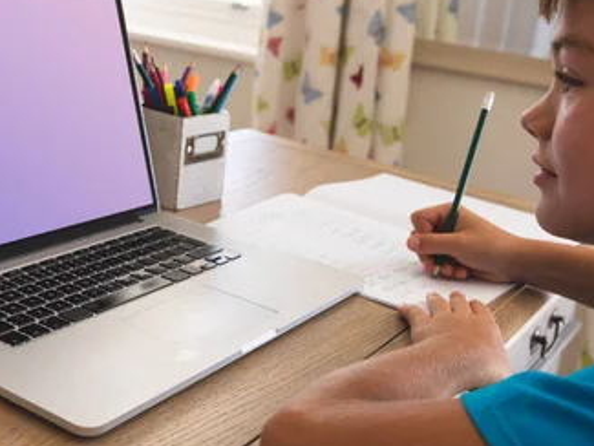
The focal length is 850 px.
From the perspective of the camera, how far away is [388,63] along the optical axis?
1876 mm

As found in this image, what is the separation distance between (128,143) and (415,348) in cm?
43

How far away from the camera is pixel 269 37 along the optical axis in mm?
1983

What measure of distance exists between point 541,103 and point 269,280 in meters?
0.31

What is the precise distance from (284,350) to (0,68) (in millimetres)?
387

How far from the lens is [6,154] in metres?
0.81

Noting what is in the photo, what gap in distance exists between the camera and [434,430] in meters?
0.52

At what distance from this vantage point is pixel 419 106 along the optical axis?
2.00 m

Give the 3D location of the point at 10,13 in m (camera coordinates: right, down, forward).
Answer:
(-0.28, -0.21, 0.83)

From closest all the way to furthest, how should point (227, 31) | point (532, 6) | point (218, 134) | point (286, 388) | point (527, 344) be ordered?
point (286, 388), point (527, 344), point (218, 134), point (532, 6), point (227, 31)

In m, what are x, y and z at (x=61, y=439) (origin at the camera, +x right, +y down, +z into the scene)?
(-0.16, 0.14, 0.56)

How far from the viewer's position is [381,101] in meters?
1.91

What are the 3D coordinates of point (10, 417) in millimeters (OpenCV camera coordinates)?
(-198, 134, 581)

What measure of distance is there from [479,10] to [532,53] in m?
0.16

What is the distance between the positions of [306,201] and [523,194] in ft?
3.05

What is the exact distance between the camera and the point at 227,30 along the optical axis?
2.46 metres

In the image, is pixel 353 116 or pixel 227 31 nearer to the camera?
pixel 353 116

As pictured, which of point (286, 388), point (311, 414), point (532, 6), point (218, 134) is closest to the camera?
point (311, 414)

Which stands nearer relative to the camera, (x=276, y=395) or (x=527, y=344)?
(x=276, y=395)

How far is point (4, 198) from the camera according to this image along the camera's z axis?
31.8 inches

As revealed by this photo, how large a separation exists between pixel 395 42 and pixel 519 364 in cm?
110

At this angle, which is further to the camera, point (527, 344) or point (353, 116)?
point (353, 116)

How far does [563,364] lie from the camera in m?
2.00
